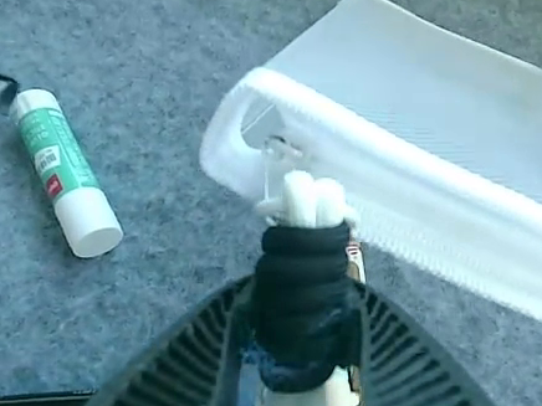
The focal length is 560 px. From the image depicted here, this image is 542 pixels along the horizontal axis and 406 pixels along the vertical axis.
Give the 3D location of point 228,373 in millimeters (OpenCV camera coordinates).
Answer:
(-7, 30, 101)

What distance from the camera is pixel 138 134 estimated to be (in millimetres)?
272

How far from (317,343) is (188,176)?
6.29 inches

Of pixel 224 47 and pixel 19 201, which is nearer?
pixel 19 201

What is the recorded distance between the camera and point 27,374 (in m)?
0.213

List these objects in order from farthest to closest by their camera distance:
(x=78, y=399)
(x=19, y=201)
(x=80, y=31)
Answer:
(x=80, y=31) > (x=19, y=201) > (x=78, y=399)

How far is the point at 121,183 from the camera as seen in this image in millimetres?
257

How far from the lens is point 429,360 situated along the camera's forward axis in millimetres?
96

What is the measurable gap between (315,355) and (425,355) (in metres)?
0.024

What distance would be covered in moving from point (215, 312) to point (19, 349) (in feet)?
0.441

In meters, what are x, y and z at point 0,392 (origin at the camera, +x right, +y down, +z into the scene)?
(-0.093, 0.066, 0.209)

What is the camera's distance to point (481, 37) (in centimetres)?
32.3

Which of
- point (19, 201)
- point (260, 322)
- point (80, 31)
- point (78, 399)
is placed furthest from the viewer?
point (80, 31)

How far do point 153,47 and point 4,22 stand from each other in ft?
0.250

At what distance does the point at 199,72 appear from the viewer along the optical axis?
0.293 meters

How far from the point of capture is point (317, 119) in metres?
0.131

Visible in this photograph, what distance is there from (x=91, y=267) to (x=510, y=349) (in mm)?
173

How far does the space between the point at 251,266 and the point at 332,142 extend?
11.5 centimetres

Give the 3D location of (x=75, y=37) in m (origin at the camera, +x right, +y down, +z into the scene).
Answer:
(-0.100, -0.086, 0.300)

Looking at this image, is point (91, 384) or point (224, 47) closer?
point (91, 384)

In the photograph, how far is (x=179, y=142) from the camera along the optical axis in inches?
10.63

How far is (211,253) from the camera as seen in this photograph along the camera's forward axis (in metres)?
0.241

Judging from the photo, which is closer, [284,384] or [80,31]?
[284,384]
